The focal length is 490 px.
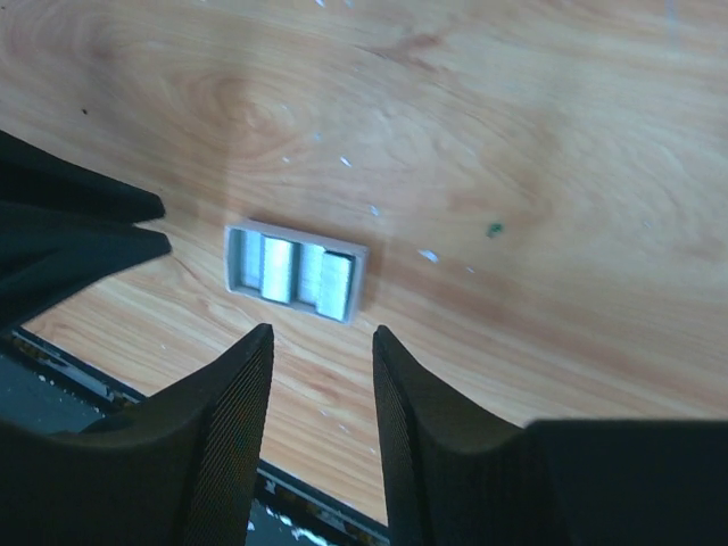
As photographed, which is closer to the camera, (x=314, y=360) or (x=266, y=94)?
(x=266, y=94)

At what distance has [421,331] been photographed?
0.195m

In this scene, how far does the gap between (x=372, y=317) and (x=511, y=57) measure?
0.106 m

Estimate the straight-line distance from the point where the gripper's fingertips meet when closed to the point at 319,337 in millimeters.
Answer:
65

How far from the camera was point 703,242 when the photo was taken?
0.151 m

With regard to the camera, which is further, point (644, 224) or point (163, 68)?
point (163, 68)

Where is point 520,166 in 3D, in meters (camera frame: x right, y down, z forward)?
(0.051, -0.035, 0.162)

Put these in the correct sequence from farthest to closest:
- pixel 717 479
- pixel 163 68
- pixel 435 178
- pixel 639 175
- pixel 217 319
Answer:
pixel 217 319
pixel 163 68
pixel 435 178
pixel 639 175
pixel 717 479

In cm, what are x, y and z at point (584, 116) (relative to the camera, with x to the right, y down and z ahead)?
(6.7, -4.7, 15.1)

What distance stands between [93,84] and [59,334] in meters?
0.150

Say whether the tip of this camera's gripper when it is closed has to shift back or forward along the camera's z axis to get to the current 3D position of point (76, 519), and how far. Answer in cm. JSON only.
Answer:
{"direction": "back", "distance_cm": 10.4}

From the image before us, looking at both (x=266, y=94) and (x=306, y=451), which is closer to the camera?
(x=266, y=94)

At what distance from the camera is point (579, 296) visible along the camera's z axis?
0.169 meters

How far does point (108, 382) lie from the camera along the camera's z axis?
0.918ft

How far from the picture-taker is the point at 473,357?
0.191 meters

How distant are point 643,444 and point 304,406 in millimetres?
207

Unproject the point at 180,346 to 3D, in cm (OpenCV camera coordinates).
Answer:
(-9.4, 3.7, 24.5)

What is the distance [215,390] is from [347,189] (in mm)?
110

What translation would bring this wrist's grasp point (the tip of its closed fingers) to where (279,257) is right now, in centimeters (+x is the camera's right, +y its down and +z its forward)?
(-2.0, -2.5, 4.1)

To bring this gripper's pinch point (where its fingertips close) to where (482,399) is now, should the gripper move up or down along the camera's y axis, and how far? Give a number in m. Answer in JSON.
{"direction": "down", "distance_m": 0.031}

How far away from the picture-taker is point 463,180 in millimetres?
169

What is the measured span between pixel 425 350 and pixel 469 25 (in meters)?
0.117

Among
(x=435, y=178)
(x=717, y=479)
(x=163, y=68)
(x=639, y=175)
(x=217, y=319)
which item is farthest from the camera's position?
(x=217, y=319)

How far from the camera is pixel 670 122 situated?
14.4 centimetres

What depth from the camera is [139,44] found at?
19.5 centimetres

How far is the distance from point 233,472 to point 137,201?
133mm

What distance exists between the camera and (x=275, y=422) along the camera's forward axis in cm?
23.9
